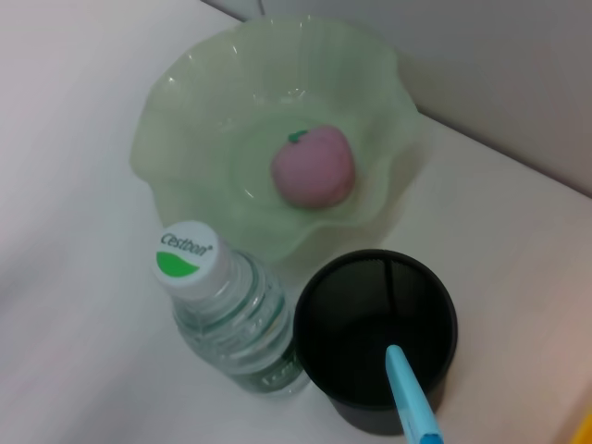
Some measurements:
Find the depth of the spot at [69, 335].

42.6 cm from the camera.

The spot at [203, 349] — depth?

Close to 28.3 cm.

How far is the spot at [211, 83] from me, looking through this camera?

It's roughly 47.1 cm from the lens.

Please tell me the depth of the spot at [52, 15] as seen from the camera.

Depth: 60.7 cm.

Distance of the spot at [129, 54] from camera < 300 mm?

no

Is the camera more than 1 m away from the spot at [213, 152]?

no

